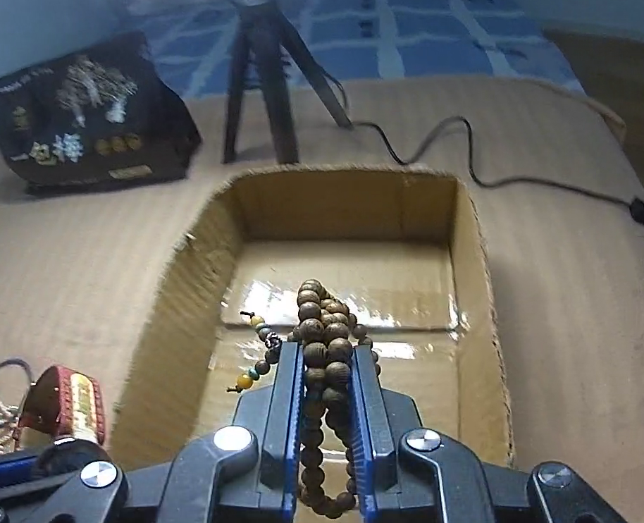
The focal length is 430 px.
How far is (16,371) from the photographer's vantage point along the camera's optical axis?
28.6 centimetres

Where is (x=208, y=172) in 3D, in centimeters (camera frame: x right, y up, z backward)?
(-11.3, 8.8, -41.5)

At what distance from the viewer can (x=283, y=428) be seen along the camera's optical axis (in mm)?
85

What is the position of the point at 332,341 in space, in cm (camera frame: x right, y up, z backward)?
(0.3, -2.3, -12.4)

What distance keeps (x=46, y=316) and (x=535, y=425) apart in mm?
380

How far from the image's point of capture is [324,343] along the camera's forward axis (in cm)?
12.4

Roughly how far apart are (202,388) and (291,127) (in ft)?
0.672

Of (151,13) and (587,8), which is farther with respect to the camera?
(587,8)

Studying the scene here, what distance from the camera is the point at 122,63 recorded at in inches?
13.28

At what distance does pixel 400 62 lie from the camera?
0.537 meters

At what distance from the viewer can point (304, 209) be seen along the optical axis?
0.308 meters

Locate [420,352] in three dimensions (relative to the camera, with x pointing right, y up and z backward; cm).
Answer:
(5.9, -5.5, -25.4)

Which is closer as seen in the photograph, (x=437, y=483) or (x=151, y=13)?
(x=437, y=483)

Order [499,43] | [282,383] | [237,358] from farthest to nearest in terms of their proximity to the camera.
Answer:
1. [499,43]
2. [237,358]
3. [282,383]

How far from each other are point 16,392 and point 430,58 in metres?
0.610

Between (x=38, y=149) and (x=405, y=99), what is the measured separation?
41.3 cm

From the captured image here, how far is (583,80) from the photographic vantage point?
107.5 cm

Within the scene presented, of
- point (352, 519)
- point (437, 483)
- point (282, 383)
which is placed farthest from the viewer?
point (352, 519)

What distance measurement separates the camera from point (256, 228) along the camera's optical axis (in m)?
0.325

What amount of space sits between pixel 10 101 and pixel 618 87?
1.480m

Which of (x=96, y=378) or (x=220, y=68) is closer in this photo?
(x=96, y=378)

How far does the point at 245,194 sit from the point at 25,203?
0.341m

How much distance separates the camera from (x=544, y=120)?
0.398 meters
